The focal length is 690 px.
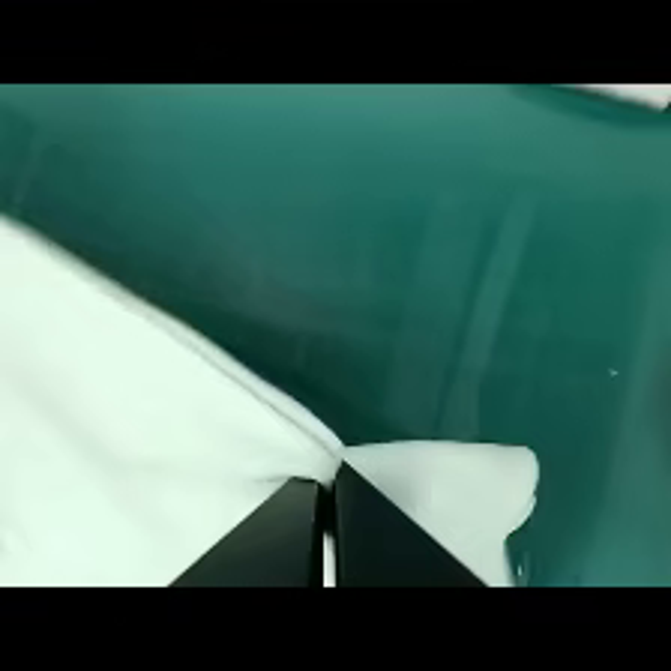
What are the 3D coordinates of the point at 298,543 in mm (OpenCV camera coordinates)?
(1, 30, 121)

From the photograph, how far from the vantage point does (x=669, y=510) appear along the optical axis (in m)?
0.40

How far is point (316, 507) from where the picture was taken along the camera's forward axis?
0.455ft

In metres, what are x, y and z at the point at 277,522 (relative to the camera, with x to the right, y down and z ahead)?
(-0.003, 0.028, 0.128)

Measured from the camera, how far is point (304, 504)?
13.7cm

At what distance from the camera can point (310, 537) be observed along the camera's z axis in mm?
129

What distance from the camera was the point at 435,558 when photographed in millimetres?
113

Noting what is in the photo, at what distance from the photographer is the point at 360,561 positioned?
0.11 metres

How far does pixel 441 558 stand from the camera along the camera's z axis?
11.3cm

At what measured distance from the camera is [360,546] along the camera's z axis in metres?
0.12

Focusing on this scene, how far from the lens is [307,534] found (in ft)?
0.42
